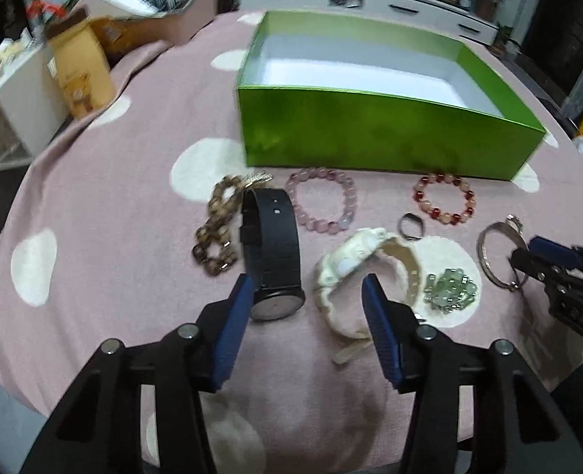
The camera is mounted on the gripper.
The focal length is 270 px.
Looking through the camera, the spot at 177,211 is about 0.189 m away.
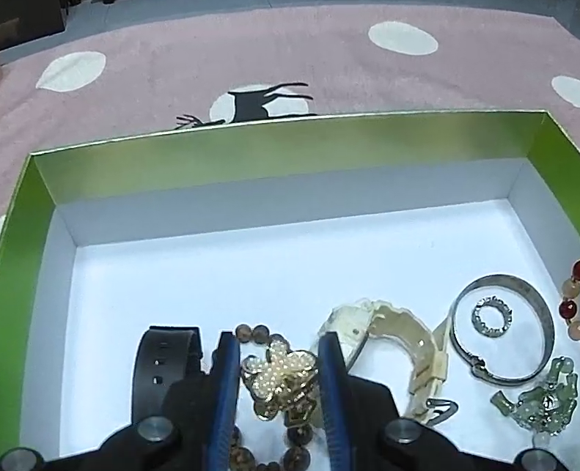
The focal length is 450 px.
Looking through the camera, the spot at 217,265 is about 0.233 m away.
